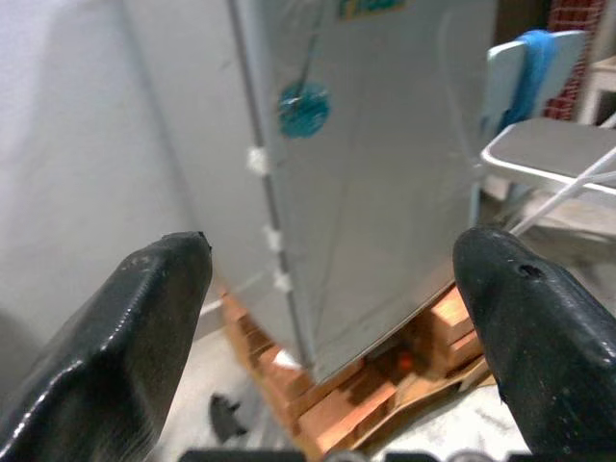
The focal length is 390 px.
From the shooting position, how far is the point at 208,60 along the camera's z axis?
0.476 m

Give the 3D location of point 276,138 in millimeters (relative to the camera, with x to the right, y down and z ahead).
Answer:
(-41, -105, 447)

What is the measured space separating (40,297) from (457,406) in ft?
3.225

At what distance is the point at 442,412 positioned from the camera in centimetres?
88.1

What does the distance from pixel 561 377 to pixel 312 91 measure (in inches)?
16.90

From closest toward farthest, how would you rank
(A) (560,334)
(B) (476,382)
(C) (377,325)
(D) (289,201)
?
(A) (560,334) < (D) (289,201) < (C) (377,325) < (B) (476,382)

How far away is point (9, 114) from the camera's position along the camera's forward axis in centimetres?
71.1

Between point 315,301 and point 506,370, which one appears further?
point 315,301

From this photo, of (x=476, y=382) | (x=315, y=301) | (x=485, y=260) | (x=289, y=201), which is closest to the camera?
(x=485, y=260)

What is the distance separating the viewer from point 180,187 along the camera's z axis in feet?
3.062

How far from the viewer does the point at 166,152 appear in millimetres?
890

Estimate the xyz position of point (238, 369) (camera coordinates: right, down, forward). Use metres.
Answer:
(-0.199, 0.376, 1.033)

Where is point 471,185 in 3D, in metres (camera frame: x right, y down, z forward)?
(0.331, -0.091, 0.807)

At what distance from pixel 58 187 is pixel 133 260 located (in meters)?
0.887

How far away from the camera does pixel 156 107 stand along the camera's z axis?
32.27 inches

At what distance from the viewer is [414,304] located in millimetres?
826

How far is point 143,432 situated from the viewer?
6.6cm

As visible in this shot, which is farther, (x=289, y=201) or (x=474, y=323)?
(x=289, y=201)

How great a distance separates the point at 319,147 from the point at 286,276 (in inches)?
8.19

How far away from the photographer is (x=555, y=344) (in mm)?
64

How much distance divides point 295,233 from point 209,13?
27.8 centimetres

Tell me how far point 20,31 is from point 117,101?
186mm

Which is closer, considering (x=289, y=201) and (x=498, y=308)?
(x=498, y=308)
